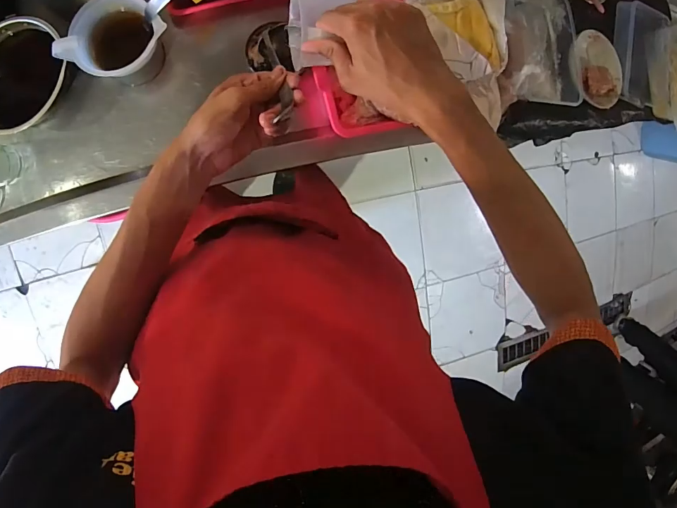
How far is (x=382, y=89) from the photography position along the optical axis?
346 mm

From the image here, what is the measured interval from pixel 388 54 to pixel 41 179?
0.638 metres

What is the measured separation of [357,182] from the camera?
1.699m

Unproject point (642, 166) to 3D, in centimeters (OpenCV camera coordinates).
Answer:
(178.3, -51.3, 202.8)

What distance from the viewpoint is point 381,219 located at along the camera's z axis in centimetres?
176.0

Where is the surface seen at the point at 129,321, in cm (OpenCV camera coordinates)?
(-21.0, 6.8, 40.0)

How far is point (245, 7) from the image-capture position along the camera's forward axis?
2.295ft

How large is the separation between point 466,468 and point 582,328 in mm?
208

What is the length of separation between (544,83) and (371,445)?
832 millimetres

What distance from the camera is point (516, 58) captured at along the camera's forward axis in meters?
0.649

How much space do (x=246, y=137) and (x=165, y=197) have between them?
10.1 cm

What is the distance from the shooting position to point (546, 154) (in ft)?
5.883

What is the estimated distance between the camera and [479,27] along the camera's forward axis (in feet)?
1.798

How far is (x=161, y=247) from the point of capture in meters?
0.402

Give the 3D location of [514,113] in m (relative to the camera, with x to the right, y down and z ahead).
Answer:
(0.342, -0.266, 0.752)

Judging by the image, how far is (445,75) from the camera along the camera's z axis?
34.1 cm
